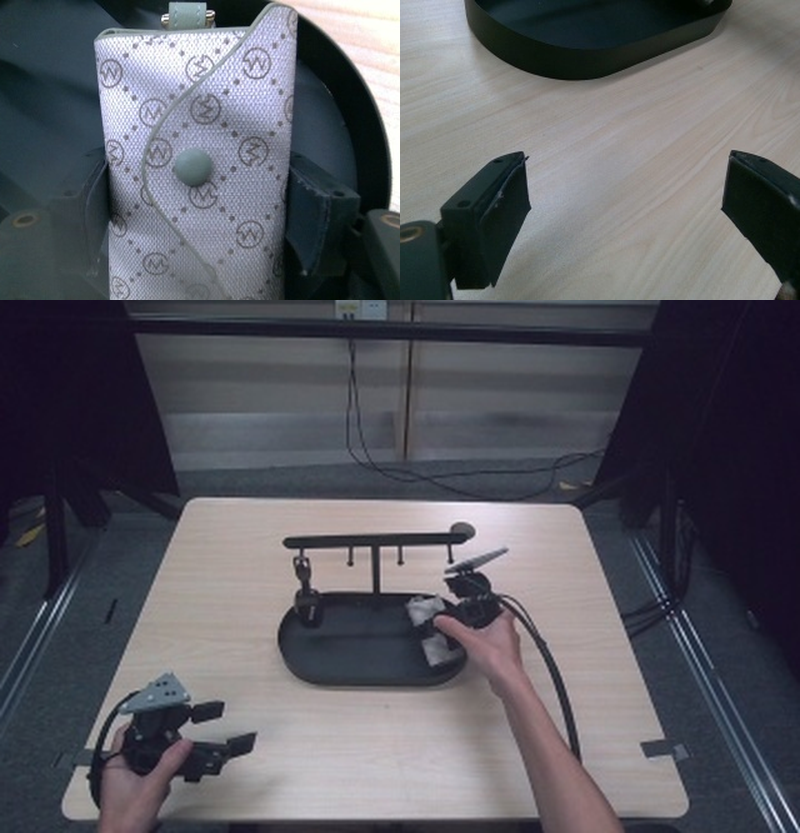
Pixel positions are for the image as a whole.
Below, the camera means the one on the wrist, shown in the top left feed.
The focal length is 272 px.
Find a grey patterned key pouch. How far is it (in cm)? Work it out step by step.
Pixel: (201, 169)
Opposite edges: (106, 154), (288, 150)
Span in pixels = √((288 - 106)² + (154 - 150)²) = 182 px
True span ≈ 5.5 cm
Distance from the camera = focal length × true span / span in pixels = 272 × 5.5 / 182 = 8.2 cm
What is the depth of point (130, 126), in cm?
8.0
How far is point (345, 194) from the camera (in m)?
0.07
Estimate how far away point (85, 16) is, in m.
0.17
